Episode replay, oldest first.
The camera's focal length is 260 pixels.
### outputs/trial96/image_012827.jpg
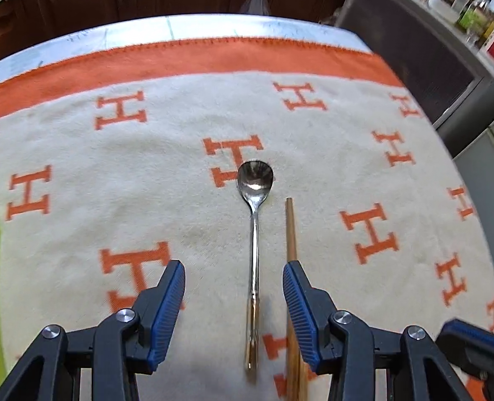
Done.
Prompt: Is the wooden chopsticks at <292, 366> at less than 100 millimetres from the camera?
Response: No.

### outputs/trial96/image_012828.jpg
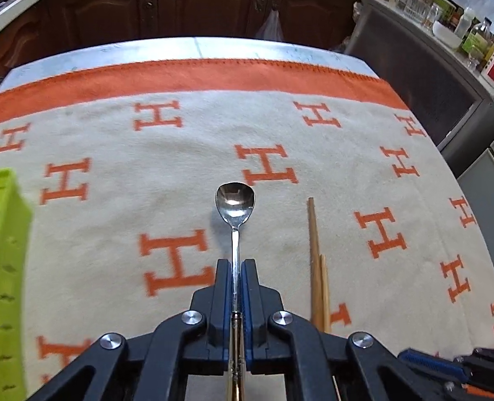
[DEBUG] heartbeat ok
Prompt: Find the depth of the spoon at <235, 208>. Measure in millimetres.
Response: ~180 millimetres.

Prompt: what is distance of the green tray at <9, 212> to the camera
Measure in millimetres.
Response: ~118 millimetres.

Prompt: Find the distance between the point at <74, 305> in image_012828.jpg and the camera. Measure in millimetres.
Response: ~132 millimetres.

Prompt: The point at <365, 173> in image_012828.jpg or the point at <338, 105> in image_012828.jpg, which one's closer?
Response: The point at <365, 173> in image_012828.jpg.

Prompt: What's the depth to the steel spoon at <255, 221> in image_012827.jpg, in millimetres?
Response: ~175 millimetres.

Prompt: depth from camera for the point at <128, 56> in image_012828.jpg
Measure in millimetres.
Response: ~293 millimetres.

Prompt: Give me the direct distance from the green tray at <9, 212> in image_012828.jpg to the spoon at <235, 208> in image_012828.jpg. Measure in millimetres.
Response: ~162 millimetres.

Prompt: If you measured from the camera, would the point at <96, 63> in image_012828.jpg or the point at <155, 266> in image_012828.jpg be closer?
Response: The point at <155, 266> in image_012828.jpg.

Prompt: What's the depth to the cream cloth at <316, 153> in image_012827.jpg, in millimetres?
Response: ~214 millimetres.

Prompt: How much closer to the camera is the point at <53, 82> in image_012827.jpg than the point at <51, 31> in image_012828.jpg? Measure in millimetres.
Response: 300 millimetres.

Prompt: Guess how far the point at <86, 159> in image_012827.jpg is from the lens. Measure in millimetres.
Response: ~173 millimetres.

